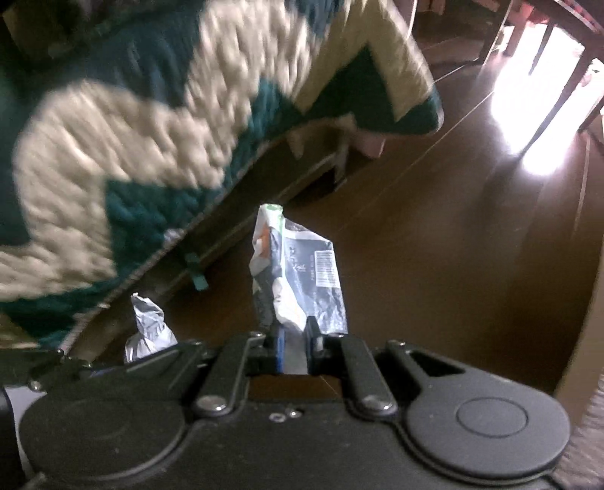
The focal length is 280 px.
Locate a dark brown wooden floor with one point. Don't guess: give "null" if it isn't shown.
[434, 241]

